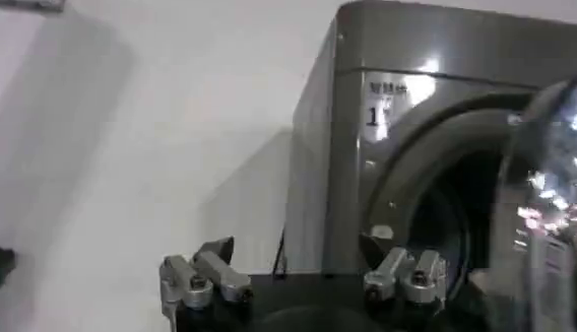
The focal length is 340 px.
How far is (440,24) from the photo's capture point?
59.9 centimetres

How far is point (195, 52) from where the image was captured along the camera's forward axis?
1277 millimetres

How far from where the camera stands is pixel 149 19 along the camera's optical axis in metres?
1.280

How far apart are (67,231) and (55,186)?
0.534 feet

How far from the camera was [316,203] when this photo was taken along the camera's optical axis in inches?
24.89

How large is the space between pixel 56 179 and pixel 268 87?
810mm

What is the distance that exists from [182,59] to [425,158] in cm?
102.1

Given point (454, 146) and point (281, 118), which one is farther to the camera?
point (281, 118)

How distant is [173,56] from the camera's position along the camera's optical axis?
4.141ft

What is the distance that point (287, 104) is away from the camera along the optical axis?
1.285 m

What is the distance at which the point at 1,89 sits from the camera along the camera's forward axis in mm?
1168

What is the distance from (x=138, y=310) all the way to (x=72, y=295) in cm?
21.4

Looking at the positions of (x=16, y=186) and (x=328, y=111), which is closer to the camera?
(x=328, y=111)

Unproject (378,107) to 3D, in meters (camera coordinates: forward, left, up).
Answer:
(0.571, -0.153, 0.100)

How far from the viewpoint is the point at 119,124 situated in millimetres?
1187

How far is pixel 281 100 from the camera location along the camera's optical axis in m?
1.284

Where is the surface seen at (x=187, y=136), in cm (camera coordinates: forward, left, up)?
(120.8, 36.5, 10.7)

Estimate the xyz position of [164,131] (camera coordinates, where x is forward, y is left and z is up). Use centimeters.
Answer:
(120.1, 44.8, 12.5)

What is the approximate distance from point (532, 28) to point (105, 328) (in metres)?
1.363

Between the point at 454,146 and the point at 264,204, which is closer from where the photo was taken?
the point at 454,146

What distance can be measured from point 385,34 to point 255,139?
725mm
